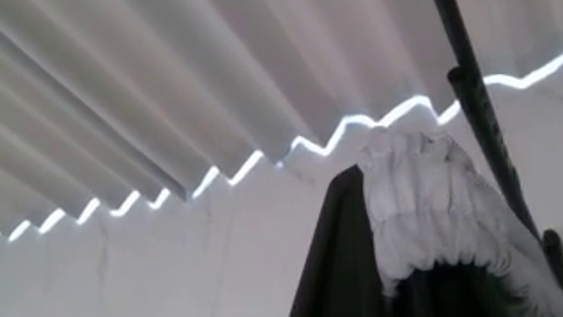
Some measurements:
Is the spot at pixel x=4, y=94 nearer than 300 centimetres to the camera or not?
Yes
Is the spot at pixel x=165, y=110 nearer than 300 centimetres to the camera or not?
Yes
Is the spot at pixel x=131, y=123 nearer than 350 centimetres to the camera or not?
Yes
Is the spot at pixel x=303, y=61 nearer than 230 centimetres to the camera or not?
Yes
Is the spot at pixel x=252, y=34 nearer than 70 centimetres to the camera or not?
No
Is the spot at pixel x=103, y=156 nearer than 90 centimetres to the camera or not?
No
